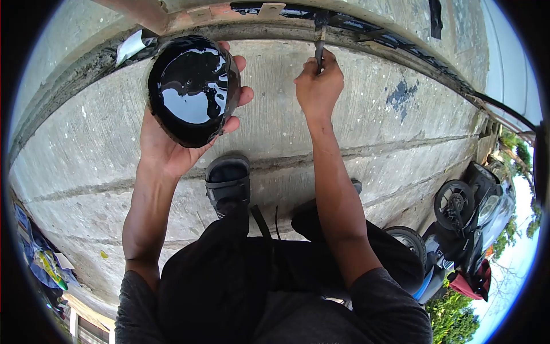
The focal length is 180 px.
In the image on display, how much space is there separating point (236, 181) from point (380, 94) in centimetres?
46.6

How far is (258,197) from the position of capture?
0.528 metres

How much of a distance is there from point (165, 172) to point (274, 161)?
33.1 centimetres

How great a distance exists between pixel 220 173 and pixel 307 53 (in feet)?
1.098

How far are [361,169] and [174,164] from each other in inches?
23.01

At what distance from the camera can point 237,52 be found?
0.286 metres

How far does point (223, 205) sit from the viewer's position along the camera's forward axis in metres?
0.387

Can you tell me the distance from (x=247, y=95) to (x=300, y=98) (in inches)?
5.42

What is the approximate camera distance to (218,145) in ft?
1.295

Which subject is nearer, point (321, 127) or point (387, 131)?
point (321, 127)

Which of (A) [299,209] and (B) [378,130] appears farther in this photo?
(A) [299,209]

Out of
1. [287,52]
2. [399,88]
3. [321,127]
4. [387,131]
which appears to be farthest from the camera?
[387,131]

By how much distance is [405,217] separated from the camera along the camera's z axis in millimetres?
1055

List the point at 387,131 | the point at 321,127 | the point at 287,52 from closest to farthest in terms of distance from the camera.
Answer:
the point at 321,127 → the point at 287,52 → the point at 387,131

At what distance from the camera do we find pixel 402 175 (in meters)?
0.715

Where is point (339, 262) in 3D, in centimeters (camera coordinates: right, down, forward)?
(11.0, 17.1, 26.7)

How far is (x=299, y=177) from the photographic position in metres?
0.524

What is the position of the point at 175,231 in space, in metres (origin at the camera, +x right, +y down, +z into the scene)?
(-0.375, 0.240, 0.533)

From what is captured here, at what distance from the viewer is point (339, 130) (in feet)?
1.506

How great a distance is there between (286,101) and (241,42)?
0.164 meters

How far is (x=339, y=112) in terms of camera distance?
1.397 ft

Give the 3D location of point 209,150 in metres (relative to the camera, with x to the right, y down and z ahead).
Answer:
(-0.164, -0.038, 0.398)
